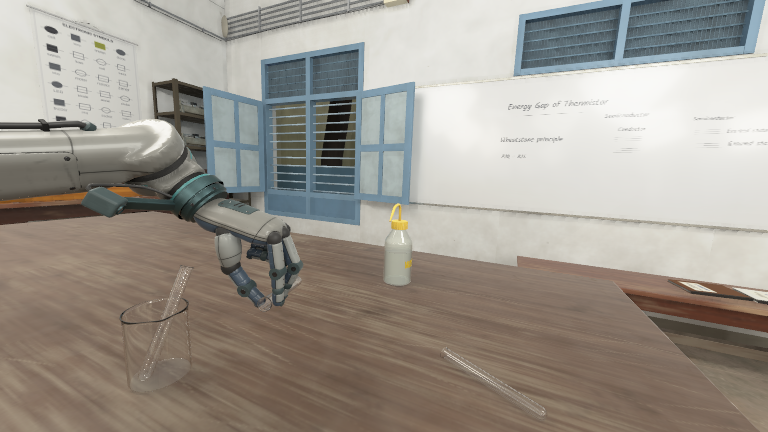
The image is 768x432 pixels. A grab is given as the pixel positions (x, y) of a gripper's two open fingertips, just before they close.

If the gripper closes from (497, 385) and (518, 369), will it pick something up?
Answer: No

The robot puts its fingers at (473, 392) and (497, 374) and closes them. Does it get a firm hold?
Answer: Yes

